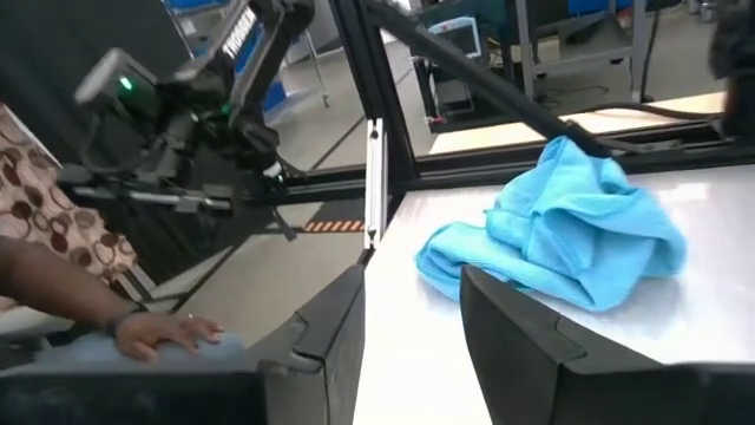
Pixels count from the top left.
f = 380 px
Q1. Along the tool's pointing axis, how far past the tip is the towel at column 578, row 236 (inches)? Answer in a sentence.
A1. Looking down the gripper's axis, the fingertips are behind the towel by 6.0 inches.

Q2. To center the gripper on the towel, go left or right? Answer in a sentence.
A2. Aligning the TCP with the towel requires a shift to the right.

